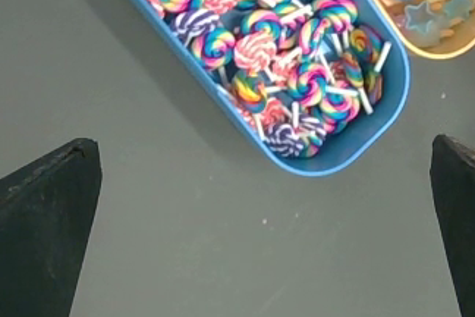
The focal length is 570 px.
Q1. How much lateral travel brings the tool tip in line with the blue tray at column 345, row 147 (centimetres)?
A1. right by 4.8 cm

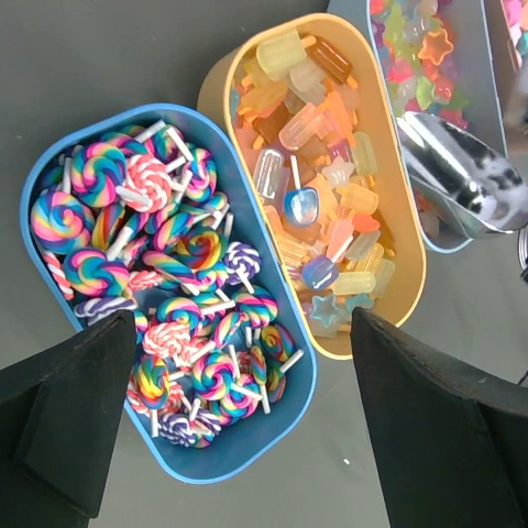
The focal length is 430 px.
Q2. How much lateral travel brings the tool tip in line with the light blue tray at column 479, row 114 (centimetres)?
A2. right by 17.7 cm

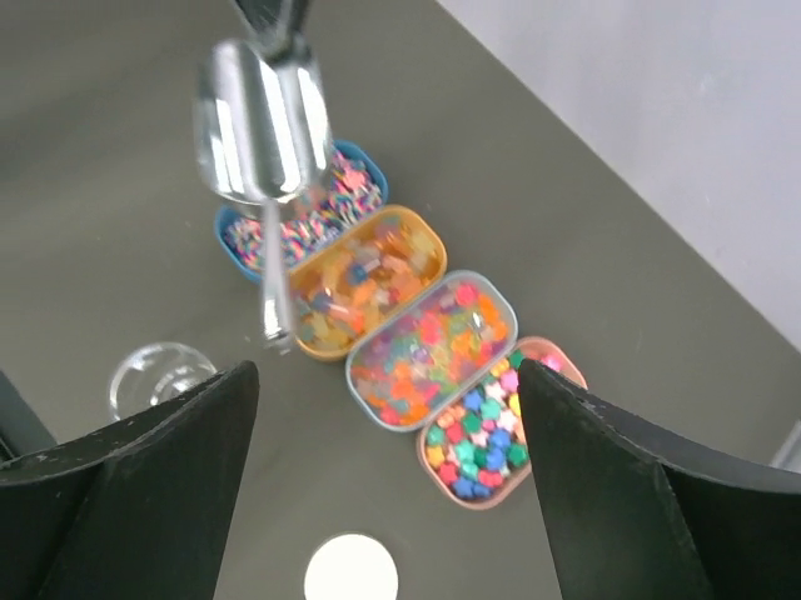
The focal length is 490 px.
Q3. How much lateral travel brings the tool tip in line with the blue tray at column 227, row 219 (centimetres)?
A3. left by 18.1 cm

